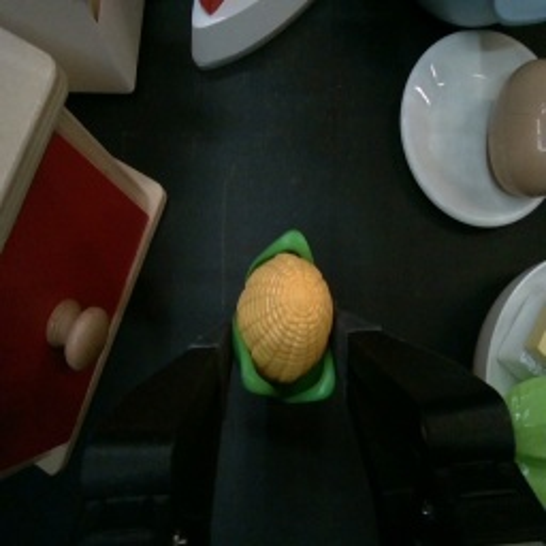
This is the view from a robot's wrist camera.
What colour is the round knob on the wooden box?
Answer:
Light wood, a pale tan
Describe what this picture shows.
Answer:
A robot gripper is over a dark surface with a toy corn cob between its black fingers, surrounded by a wooden box with a red panel, white dishes and other toy-like items.
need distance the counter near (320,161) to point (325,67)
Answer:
Approximately 5 cm.
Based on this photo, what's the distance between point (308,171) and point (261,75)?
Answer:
Approximately 6 cm.
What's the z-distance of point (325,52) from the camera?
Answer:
Approximately 21 cm.
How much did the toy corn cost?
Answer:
I can't tell its price from the photo.
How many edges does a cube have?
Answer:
A cube has twelve edges.
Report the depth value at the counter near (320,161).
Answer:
Approximately 21 cm.
